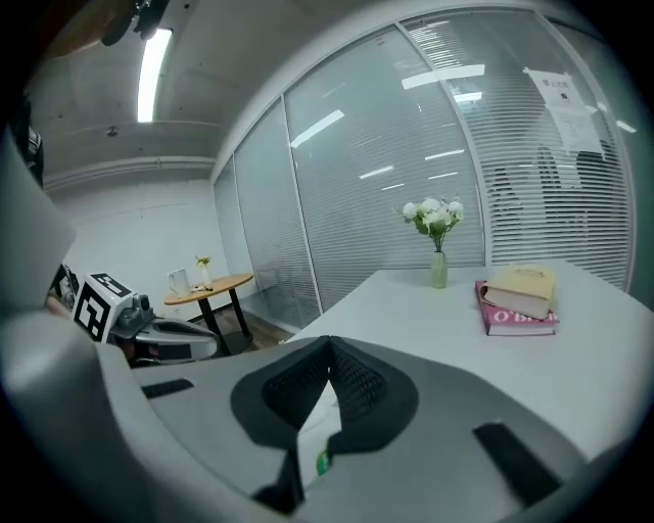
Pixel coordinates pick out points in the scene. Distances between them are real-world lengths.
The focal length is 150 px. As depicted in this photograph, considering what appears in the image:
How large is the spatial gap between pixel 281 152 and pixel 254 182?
0.522 meters

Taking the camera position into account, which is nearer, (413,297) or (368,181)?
(413,297)

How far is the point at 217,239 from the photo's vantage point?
8.373 ft

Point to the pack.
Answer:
[315, 430]

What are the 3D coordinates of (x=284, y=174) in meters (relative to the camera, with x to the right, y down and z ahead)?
(-0.380, -0.746, 1.177)

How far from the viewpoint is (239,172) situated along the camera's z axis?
165.0 cm

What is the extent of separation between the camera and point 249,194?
5.203ft

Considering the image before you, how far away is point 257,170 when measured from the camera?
4.633 ft

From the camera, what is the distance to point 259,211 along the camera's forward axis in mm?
1533

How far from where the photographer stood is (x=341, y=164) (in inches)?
34.07

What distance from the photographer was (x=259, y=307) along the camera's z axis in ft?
6.961

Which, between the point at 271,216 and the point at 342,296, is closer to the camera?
the point at 342,296

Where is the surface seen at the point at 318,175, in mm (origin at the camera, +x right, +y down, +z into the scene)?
(-78, -604, 986)

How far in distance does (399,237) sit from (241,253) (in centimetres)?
208.2

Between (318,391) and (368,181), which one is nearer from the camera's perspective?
(318,391)

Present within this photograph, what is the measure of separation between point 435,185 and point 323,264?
86.1 centimetres

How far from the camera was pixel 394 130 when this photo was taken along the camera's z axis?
630 millimetres

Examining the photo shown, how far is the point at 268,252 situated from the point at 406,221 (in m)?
1.423
